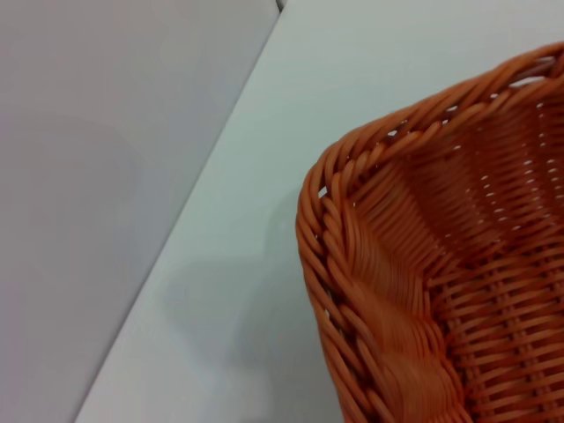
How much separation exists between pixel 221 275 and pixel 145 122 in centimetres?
8.7

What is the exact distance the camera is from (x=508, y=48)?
282 mm

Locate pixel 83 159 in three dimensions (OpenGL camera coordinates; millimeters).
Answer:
(-79, 23, -222)

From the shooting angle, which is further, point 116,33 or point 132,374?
point 132,374

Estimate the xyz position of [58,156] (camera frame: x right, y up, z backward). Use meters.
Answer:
(-0.084, 0.022, -0.210)

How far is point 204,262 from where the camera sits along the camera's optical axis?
285mm

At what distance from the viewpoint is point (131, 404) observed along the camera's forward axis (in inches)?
10.61

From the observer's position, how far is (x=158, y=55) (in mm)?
240

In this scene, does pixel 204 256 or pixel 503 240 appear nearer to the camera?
pixel 503 240

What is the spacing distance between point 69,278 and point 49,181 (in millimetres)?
50

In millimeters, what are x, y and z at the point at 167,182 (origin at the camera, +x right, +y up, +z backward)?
(-57, 16, -282)

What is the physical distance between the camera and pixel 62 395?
0.266m

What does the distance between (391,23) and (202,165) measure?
0.135 metres

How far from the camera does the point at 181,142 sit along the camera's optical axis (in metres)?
0.281

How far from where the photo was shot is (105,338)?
281 mm

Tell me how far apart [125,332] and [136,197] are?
7.4 centimetres

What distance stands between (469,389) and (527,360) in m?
0.025

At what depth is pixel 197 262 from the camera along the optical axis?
0.939 ft

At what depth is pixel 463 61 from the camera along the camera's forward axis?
0.287m

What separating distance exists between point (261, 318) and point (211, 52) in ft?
0.453

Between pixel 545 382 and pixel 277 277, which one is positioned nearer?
pixel 545 382
